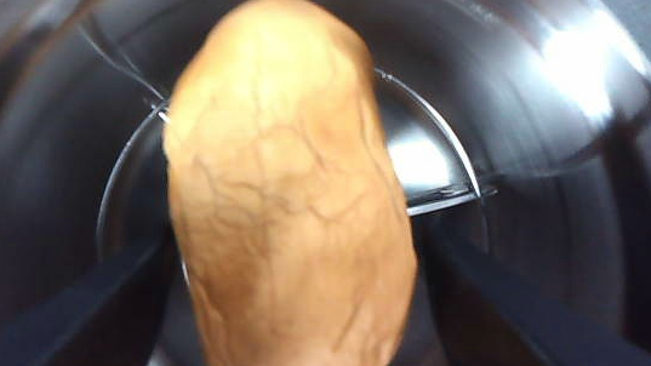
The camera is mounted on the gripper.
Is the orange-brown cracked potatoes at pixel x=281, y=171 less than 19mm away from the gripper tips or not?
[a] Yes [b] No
b
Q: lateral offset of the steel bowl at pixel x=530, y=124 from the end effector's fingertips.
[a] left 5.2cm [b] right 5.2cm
b
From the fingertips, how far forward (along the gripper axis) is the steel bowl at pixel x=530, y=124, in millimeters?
10mm
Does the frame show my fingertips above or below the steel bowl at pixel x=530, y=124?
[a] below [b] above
a
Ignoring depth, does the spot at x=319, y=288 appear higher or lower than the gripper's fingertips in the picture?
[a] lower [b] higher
a
